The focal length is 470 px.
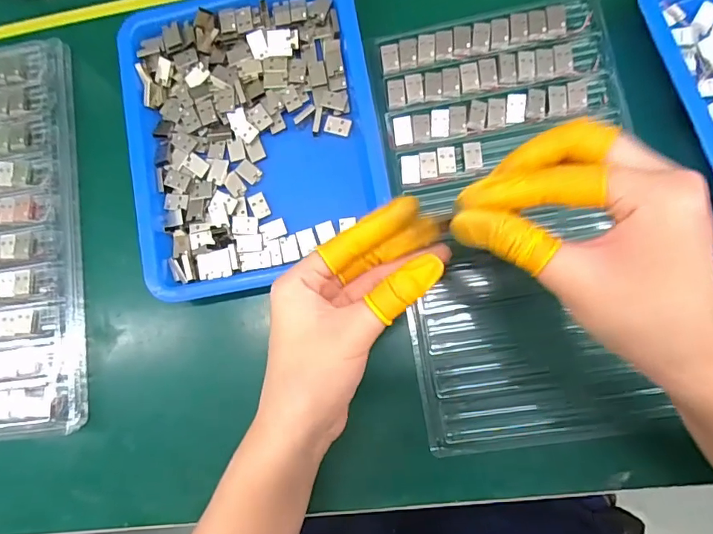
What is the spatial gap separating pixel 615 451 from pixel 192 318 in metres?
0.29

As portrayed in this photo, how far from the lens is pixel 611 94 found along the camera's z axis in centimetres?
33.7

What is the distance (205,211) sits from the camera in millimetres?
328

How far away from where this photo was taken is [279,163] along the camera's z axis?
1.120 ft

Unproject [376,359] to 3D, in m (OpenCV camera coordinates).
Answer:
(0.013, 0.065, 0.332)

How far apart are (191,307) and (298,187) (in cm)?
11.8

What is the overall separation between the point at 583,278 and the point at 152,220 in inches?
10.47

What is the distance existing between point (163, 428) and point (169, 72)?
261 mm

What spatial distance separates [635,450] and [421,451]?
0.426 feet

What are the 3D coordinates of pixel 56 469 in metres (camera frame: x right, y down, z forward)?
(-0.216, 0.145, 0.317)

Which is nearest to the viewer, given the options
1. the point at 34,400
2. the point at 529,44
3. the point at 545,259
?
the point at 545,259

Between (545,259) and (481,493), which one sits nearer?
(545,259)

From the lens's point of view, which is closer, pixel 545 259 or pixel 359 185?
pixel 545 259

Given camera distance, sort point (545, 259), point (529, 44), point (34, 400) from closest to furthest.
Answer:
point (545, 259), point (34, 400), point (529, 44)

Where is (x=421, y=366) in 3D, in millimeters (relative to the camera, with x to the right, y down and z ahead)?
(42, 67, 318)

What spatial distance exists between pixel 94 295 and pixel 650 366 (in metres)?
0.35

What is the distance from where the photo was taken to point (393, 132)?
33.8 cm

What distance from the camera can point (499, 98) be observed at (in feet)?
1.10

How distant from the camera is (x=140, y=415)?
326 mm

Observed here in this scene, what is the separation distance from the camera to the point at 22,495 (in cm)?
31.5

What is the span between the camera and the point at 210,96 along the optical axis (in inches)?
13.47

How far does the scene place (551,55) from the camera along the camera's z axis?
34.1cm

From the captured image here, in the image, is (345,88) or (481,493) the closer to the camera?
(481,493)
